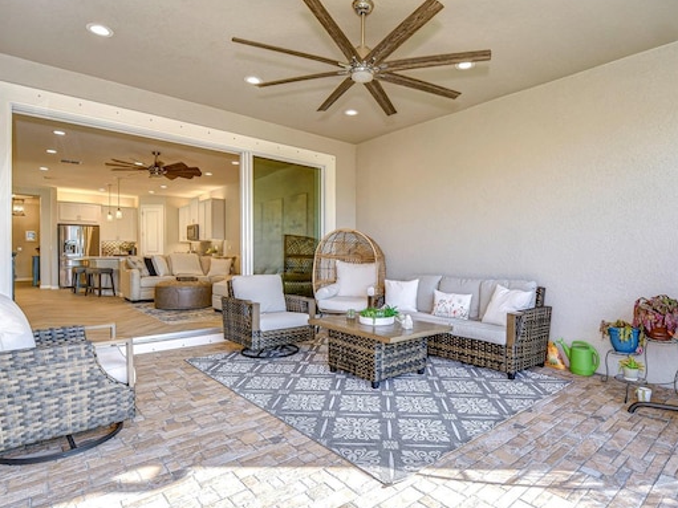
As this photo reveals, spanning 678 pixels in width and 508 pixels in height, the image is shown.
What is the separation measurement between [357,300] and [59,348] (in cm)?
345

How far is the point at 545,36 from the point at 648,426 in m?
3.04

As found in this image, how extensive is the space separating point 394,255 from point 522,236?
2042 mm

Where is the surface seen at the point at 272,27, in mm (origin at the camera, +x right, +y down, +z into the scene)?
(-521, -1822, 3288)

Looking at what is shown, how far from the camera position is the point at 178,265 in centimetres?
953

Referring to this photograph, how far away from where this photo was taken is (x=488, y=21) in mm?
3021

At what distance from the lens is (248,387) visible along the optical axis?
134 inches

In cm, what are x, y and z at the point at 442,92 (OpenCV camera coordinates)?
(81, -126, 308)

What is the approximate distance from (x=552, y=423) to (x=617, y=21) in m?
3.05

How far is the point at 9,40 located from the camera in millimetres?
3705

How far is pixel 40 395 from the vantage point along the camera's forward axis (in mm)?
2317

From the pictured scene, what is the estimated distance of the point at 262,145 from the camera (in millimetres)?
5620

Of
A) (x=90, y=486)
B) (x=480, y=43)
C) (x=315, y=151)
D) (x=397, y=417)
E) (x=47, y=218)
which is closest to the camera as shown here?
(x=90, y=486)

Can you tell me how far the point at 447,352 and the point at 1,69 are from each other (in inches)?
197

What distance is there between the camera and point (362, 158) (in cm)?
654

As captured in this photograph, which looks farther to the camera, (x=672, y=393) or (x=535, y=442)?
(x=672, y=393)

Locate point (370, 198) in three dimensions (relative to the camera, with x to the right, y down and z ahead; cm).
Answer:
(53, -89, 637)

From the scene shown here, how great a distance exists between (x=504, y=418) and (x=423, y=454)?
0.80m

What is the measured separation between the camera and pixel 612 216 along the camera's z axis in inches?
141

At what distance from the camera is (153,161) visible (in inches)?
318

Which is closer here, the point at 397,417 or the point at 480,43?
the point at 397,417

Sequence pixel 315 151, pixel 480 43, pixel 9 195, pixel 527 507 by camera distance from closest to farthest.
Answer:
pixel 527 507, pixel 480 43, pixel 9 195, pixel 315 151

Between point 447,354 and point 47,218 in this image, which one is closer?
point 447,354
